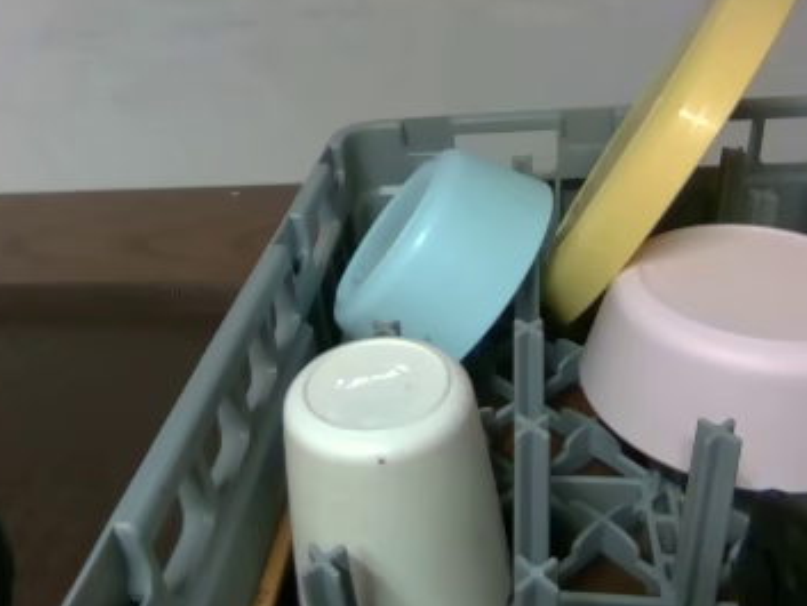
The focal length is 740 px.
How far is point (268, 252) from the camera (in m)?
0.323
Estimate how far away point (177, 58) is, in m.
0.613
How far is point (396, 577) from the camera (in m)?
0.213
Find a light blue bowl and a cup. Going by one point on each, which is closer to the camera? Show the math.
Light blue bowl: pixel (442, 261), depth ≈ 29.7 cm
Cup: pixel (392, 479), depth ≈ 20.0 cm
Depths: 20.0 < 29.7
Answer: cup
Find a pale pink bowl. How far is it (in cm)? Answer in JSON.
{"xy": [750, 330], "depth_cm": 24.2}
